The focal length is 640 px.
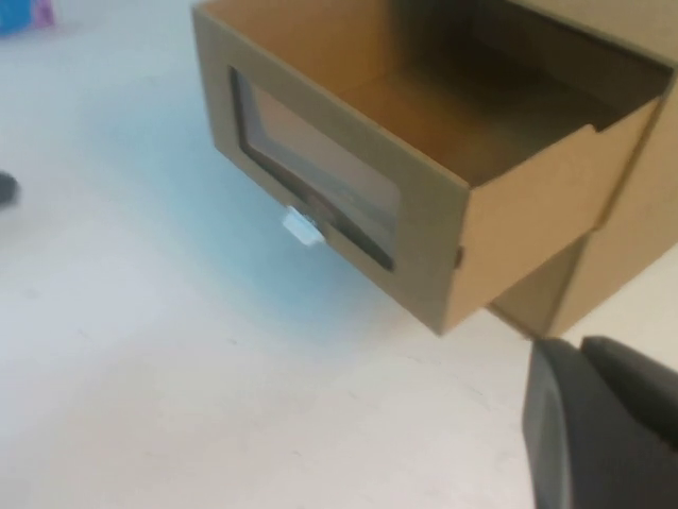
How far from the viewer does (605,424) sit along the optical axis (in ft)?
0.272

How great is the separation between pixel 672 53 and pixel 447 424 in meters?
0.319

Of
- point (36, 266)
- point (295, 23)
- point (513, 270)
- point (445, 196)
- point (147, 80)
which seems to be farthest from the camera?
point (147, 80)

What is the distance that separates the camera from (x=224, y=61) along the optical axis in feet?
1.583

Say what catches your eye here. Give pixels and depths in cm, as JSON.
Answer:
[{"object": "table", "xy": [158, 350], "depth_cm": 57.2}, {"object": "shoe box", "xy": [424, 180], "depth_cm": 36.2}, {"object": "sleeve", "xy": [638, 233], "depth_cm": 58.6}]

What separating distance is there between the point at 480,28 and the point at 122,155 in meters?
0.449

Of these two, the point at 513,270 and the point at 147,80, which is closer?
the point at 513,270

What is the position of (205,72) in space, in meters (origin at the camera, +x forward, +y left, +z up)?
(0.514, 0.106, 0.145)

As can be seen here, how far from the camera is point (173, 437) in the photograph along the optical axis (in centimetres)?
50.8

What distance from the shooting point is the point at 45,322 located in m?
0.588

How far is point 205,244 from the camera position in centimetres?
68.5

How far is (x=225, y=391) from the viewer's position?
0.543m

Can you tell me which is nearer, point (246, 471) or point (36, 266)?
point (246, 471)

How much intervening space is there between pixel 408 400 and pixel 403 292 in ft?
0.516

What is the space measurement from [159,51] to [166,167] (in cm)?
33.4

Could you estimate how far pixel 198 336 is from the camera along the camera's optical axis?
1.926 ft

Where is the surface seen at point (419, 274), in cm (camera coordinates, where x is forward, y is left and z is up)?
(40.6, -5.1, -1.3)

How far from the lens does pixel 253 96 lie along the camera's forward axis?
1.607 feet
